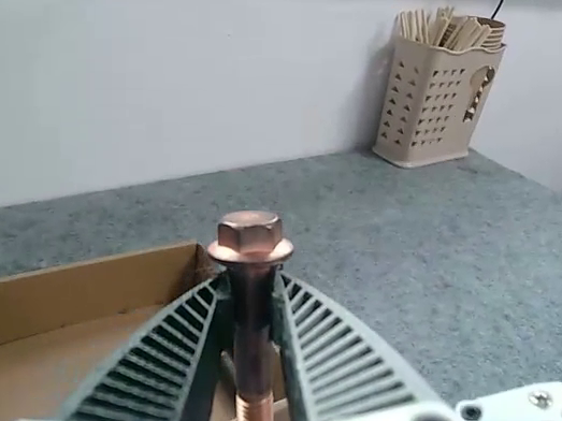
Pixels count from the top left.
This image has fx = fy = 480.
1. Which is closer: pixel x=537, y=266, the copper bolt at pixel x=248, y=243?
the copper bolt at pixel x=248, y=243
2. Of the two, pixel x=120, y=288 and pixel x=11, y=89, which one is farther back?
The farther one is pixel x=11, y=89.
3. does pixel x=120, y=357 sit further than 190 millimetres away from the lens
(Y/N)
N
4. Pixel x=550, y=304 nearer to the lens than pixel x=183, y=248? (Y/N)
N
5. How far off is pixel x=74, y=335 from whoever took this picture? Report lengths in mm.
It's about 323 millimetres away.
